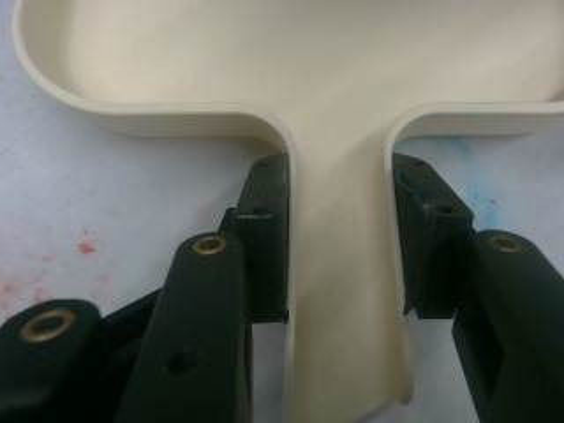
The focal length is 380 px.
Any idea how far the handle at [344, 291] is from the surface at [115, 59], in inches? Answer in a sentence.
The real-world distance between the handle at [344, 291] and the surface at [115, 59] is approximately 3.7 inches.
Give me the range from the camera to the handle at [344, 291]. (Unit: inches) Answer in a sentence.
The scene depth at the handle at [344, 291] is 3.8 inches.
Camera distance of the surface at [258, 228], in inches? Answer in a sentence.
The surface at [258, 228] appears at a camera distance of 2.5 inches.
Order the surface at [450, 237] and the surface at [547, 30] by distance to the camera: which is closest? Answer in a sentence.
For the surface at [450, 237] versus the surface at [547, 30], closer to the camera is the surface at [450, 237].
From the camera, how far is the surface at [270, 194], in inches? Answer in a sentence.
The depth of the surface at [270, 194] is 2.8 inches.
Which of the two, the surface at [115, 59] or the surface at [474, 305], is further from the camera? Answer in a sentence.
Between the surface at [115, 59] and the surface at [474, 305], the object deeper in the scene is the surface at [115, 59].
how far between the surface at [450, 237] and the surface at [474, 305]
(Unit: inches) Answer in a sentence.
As the crow flies, the surface at [450, 237] to the surface at [474, 305] is 0.5 inches.
